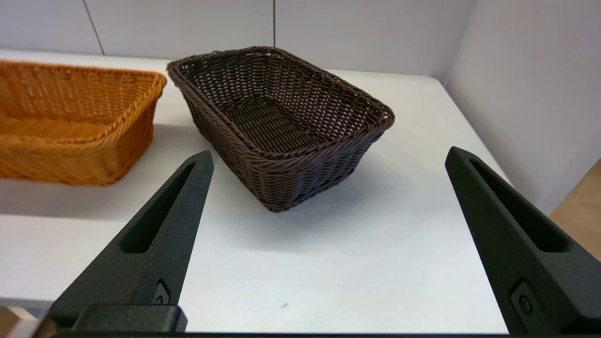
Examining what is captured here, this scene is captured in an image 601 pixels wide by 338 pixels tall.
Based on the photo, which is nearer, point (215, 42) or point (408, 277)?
point (408, 277)

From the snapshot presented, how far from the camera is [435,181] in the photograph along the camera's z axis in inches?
15.77

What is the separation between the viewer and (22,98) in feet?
1.436

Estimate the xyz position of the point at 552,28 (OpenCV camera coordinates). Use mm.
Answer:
(338, -192, 405)

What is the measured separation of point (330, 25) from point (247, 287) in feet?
1.809

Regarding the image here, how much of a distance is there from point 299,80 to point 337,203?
8.14 inches

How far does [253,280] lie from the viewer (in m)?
0.278

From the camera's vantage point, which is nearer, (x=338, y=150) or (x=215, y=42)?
(x=338, y=150)

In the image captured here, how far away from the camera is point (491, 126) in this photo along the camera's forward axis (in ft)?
1.713

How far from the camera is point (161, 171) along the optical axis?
0.387m

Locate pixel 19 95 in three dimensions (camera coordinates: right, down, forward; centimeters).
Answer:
(-40.7, -10.9, 43.6)

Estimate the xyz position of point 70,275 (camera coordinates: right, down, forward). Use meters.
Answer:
(-0.206, 0.094, 0.269)

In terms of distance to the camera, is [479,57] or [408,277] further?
[479,57]

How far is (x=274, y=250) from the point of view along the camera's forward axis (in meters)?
0.303

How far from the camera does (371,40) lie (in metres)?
0.643

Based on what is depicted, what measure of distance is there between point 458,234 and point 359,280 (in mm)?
132

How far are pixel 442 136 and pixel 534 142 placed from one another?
121mm

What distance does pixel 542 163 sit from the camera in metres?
0.410

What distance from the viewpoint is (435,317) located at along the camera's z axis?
0.846 feet

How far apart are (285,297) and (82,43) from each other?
737 millimetres

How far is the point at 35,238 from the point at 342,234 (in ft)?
1.014
